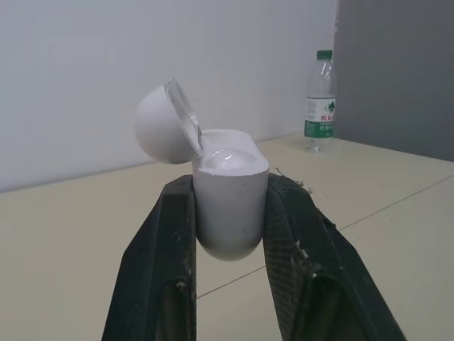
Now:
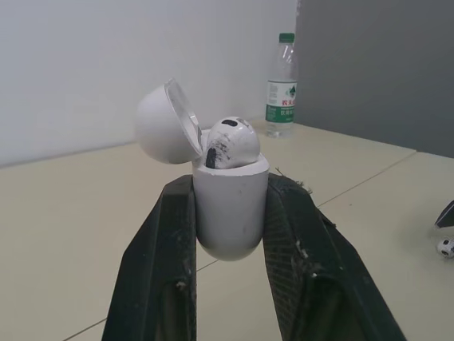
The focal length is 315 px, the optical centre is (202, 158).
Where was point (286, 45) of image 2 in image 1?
[325, 62]
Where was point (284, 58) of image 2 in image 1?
[322, 75]
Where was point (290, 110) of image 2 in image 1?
[330, 125]
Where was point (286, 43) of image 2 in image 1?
[324, 60]
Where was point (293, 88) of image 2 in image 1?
[332, 103]
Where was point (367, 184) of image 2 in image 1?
[410, 201]
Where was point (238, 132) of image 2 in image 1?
moved
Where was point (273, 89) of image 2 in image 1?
[311, 105]
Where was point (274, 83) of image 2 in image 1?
[312, 99]
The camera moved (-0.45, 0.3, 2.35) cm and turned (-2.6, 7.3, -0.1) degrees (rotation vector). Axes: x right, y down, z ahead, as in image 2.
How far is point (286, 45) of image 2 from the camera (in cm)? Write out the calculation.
Same point in image 1: (325, 62)
Lens distortion: small
Corrected for the turn = (325, 62) rotated by (2.6, -7.3, 0.1) degrees = (282, 51)
Disparity in y = 51 - 45 = 6 px, too small to triangulate
Estimated depth ≈ 71.3 cm
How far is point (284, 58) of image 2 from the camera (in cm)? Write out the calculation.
Same point in image 1: (322, 75)
Lens distortion: small
Corrected for the turn = (322, 75) rotated by (2.6, -7.3, 0.1) degrees = (279, 63)
Disparity in x = 279 - 284 = -5 px, too small to triangulate
Estimated depth ≈ 71.7 cm
